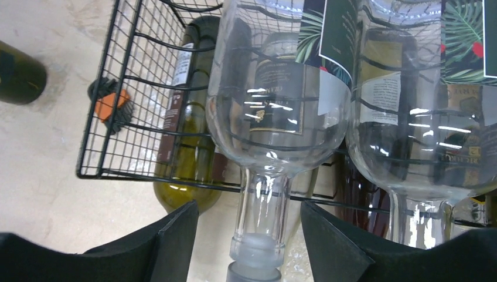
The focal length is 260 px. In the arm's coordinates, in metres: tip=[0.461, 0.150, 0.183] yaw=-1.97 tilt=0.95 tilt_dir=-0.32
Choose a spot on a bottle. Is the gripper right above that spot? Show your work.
Bottle: at (23, 73)
Where the gripper would land: (250, 206)
Offset right in the image: about -0.314 m
Offset up in the image: about 0.167 m
Image right, in the arm's axes = (cos(yaw), sin(yaw)) = (cos(-1.97), sin(-1.97)) = (-0.389, -0.921)
Image up, in the arm's axes = (-sin(yaw), cos(yaw)) = (0.921, -0.389)
Move = offset right * image right + offset up * image up = -0.314 * (-0.389, -0.921) + 0.167 * (0.921, -0.389) = (0.276, 0.224) m
Target = tip + move = (0.461, 0.150) + (0.276, 0.224) = (0.737, 0.374) m
Length of the move = sqrt(0.276^2 + 0.224^2) = 0.355 m
Lined up (within 0.02 m)? 0.355 >= 0.02, so no
